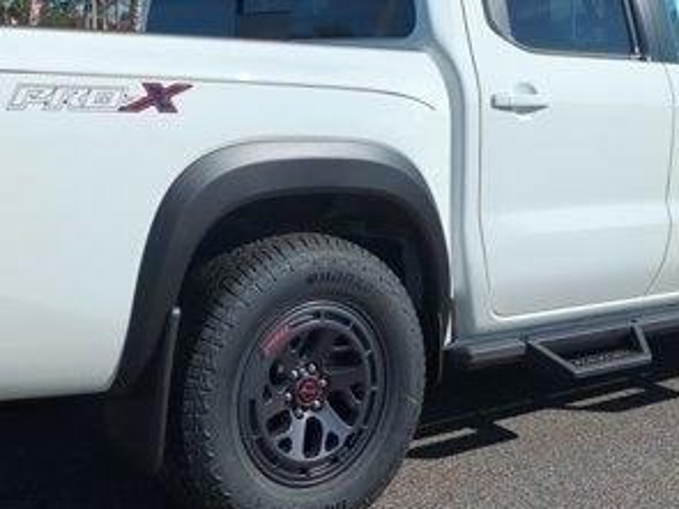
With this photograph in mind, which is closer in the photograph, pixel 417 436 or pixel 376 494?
pixel 376 494

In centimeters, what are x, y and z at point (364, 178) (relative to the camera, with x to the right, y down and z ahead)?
(7, -22, 367)

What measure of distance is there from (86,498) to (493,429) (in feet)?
5.21

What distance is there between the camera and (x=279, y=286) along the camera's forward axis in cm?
352

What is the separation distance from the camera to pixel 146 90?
3.23m

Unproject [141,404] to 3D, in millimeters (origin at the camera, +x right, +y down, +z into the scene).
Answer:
(-529, 399, 3415)

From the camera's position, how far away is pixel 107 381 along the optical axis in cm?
333

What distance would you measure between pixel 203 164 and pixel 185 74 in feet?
0.79

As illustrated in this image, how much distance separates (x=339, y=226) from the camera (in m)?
3.97

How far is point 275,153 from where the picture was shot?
3.48m

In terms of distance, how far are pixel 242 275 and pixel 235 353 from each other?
214mm

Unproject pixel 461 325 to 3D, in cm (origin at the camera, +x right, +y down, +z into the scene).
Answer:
(39, 23, 413)

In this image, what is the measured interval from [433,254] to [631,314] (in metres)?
1.07

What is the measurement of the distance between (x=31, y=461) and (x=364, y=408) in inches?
53.7

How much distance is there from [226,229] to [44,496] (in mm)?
1170

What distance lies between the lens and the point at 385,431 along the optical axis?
386 centimetres

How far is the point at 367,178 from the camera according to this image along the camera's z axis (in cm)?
368

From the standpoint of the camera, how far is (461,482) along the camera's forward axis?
428cm

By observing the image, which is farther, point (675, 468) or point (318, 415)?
point (675, 468)

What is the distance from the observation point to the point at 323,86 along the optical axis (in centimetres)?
363
